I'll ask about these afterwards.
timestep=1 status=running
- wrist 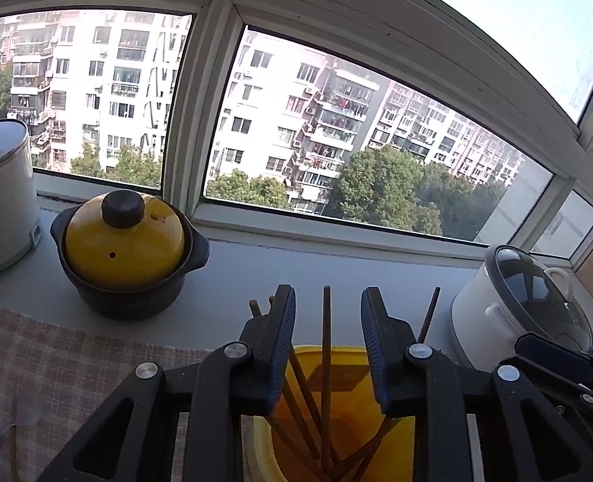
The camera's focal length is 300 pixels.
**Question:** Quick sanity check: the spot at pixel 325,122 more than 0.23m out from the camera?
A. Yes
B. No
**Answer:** A

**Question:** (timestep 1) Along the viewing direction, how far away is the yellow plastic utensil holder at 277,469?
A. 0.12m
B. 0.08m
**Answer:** A

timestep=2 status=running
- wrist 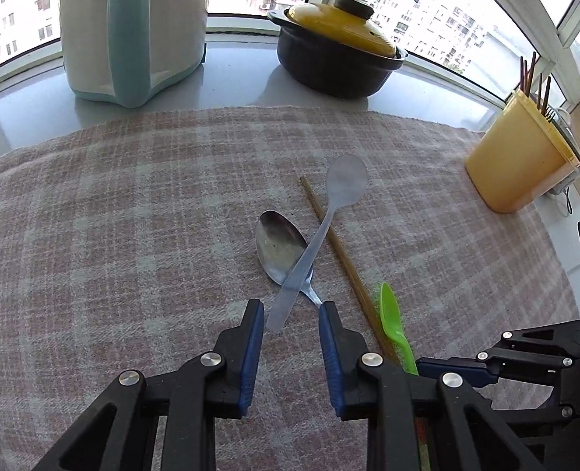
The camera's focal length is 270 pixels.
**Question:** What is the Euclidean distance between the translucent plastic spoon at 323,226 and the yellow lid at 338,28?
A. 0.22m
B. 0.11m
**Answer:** A

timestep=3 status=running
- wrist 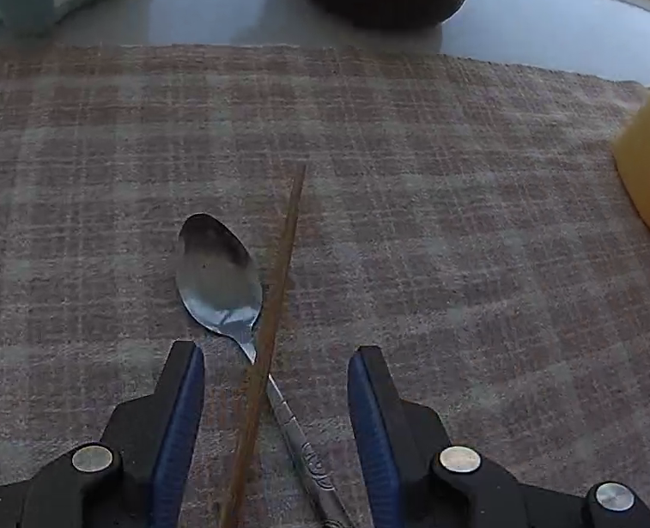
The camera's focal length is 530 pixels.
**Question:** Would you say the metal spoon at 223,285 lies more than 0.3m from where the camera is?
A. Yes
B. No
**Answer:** B

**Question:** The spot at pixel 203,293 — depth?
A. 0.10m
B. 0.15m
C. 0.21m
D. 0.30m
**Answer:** C

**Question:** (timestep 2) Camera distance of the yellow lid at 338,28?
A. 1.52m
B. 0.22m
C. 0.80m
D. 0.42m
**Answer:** B

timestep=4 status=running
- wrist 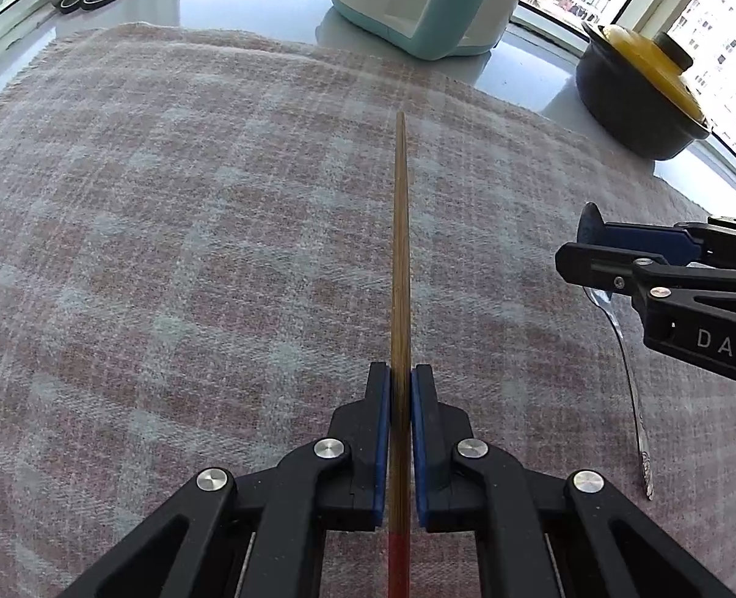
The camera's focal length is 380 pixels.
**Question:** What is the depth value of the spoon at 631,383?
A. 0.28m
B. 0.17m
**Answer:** B

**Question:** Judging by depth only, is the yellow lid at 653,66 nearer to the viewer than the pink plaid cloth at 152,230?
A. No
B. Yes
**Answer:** A

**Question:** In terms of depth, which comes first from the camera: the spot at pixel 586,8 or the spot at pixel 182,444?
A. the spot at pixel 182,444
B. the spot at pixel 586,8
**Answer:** A

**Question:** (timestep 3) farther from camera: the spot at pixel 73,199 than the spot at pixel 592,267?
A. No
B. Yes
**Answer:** A

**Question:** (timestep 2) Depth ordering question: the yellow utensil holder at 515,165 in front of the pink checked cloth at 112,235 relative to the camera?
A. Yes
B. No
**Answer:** B

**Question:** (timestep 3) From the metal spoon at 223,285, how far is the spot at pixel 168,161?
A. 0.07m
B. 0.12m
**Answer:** A

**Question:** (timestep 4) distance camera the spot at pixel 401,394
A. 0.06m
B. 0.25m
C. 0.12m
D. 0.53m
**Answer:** C

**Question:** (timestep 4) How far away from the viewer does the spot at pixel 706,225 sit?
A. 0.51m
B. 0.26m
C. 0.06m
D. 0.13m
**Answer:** D

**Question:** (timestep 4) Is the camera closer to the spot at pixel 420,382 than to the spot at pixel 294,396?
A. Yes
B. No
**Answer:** A

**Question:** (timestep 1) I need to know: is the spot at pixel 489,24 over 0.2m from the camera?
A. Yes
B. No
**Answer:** A

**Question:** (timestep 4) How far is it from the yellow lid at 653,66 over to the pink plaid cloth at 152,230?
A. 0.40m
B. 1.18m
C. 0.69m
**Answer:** A

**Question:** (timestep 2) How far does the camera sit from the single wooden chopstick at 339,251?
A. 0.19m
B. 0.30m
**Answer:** A

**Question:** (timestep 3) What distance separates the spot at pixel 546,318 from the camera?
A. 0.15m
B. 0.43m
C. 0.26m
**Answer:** C

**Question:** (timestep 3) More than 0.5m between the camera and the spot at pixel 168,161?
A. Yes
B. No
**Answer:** B

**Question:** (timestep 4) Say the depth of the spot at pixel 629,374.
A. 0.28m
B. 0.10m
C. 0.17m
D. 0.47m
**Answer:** C

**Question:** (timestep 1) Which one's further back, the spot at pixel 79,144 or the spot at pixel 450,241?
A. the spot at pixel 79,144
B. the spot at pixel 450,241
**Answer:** B

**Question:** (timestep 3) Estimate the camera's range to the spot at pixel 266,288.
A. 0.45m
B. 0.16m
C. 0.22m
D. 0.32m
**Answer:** C

